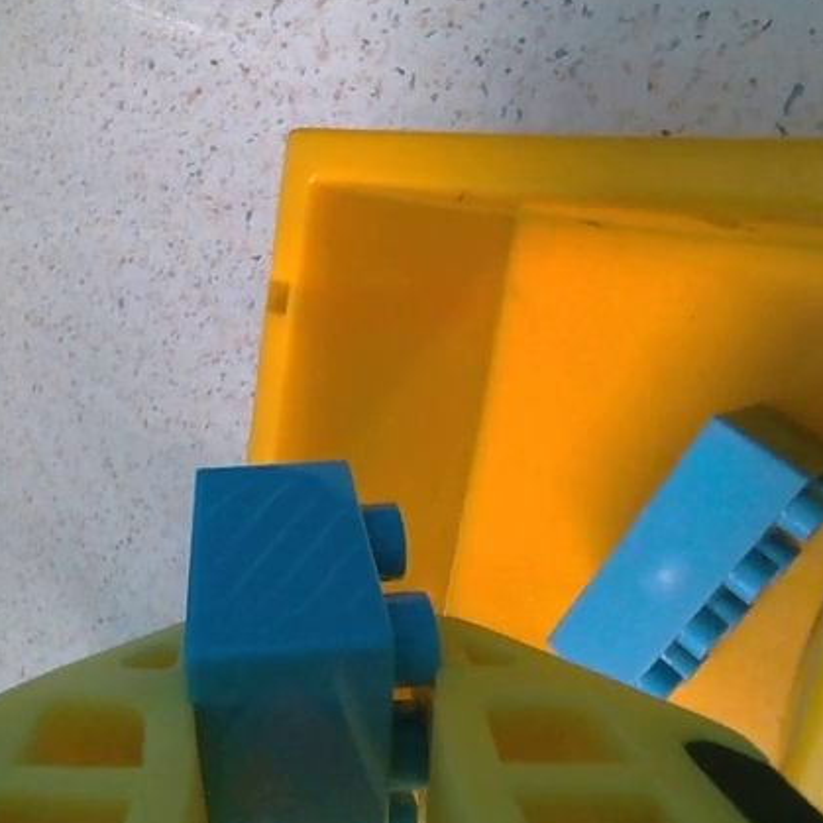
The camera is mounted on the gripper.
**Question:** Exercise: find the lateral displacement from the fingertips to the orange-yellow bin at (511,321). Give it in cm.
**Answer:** The left/right gap between the gripper fingers and the orange-yellow bin at (511,321) measures 5.3 cm to the right.

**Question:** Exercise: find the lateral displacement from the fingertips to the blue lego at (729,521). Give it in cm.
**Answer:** The left/right gap between the gripper fingers and the blue lego at (729,521) measures 7.7 cm to the right.

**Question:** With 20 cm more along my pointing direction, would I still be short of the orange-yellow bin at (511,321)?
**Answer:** no

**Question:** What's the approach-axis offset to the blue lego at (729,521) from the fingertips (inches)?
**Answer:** The approach-axis offset between the TCP and the blue lego at (729,521) is 1.9 in.

